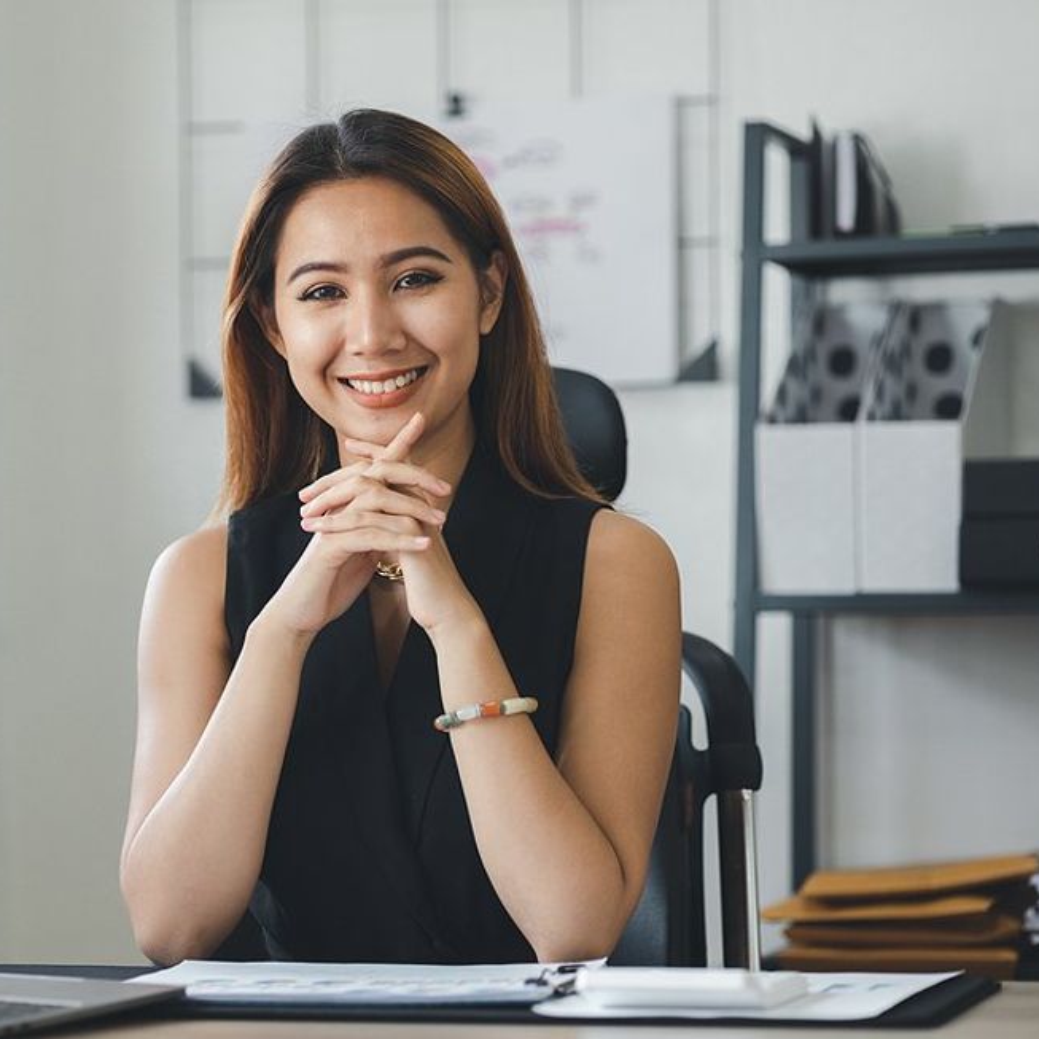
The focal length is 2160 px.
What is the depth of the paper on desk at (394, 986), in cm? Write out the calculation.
Edges: (130, 980), (574, 980)
Real span ≈ 25.8 cm
Span in pixels = 574 − 130 = 444 px
Distance from the camera = focal length × real span / span in pixels = 2160 × 25.8 / 444 = 125.5 cm
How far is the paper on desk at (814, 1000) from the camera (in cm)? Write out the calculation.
Edges: (533, 1011), (956, 974)
Real span ≈ 23.0 cm
Span in pixels = √((956 − 533)² + (1011 − 974)²) = 425 px
Distance from the camera = focal length × real span / span in pixels = 2160 × 23.0 / 425 = 116.9 cm
